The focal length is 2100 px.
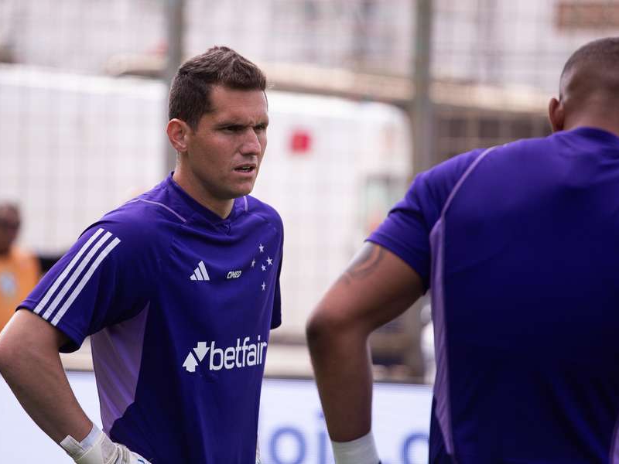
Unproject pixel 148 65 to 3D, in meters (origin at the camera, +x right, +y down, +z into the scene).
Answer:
(-1.11, -1.14, 14.40)

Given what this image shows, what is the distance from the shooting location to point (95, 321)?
5.45m

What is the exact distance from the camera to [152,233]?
18.4 ft

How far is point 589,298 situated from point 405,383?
195 inches

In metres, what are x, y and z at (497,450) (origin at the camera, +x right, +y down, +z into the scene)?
(0.41, 0.47, 4.56)

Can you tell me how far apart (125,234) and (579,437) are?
1.55 metres

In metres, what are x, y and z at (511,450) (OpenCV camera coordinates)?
(0.44, 0.47, 4.54)

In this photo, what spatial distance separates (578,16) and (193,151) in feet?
24.8

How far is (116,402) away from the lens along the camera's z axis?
566 centimetres

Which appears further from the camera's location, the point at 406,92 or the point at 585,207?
the point at 406,92

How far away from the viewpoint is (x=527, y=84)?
13.6 m

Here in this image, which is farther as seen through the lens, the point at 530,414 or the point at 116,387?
the point at 116,387

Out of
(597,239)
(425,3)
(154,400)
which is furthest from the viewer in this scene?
(425,3)

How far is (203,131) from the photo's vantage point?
233 inches

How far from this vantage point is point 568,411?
4458 millimetres

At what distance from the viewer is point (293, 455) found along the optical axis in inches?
360

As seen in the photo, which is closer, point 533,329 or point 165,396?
point 533,329

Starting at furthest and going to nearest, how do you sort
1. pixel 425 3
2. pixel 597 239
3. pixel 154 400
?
pixel 425 3, pixel 154 400, pixel 597 239

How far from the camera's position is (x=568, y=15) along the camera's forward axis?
13213mm

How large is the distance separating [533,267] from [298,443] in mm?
4803

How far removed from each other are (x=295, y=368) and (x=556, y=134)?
7.71 m

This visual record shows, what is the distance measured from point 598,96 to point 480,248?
0.50 meters

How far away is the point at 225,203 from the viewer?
19.9ft
